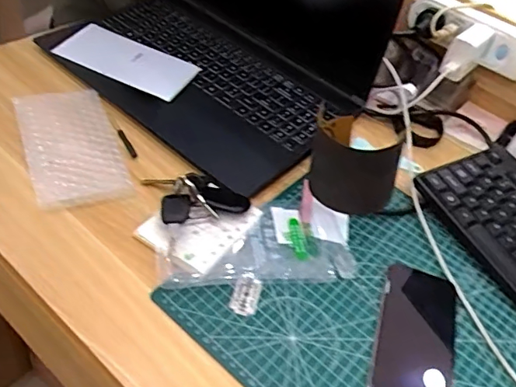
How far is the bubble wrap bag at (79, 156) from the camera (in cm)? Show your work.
Edge pixels: (59, 93), (84, 203)
Real span ≈ 12.1 cm
Span in the image = sqrt((84 - 59)^2 + (203 - 93)^2) = 113 px
Focal length ≈ 510 px
Depth = focal length * real span / span in the image = 510 * 12.1 / 113 = 54.6 cm
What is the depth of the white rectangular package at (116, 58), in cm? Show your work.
Edge pixels: (68, 37), (186, 85)
Real span ≈ 16.1 cm
Span in the image = sqrt((186 - 68)^2 + (85 - 37)^2) = 127 px
Depth = focal length * real span / span in the image = 510 * 16.1 / 127 = 64.7 cm
